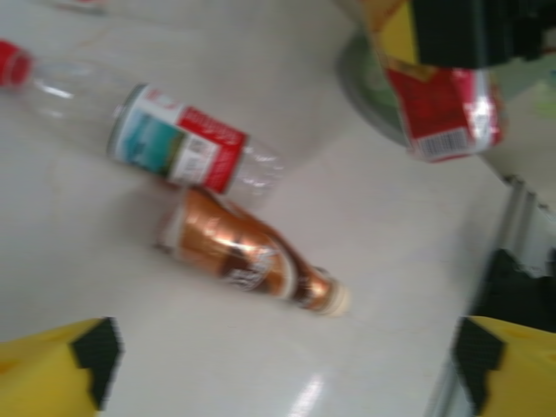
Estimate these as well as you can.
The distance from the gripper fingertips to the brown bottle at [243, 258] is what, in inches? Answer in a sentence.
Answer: The gap between the jaw tips and the brown bottle at [243, 258] is about 5.6 inches.
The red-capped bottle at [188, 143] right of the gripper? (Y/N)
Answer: N.
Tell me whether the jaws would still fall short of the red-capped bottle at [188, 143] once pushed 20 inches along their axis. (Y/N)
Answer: N.
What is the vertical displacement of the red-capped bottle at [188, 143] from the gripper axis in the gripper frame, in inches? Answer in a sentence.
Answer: To line the gripper up with the red-capped bottle at [188, 143] in its own frame, it must move 0.2 inches up.
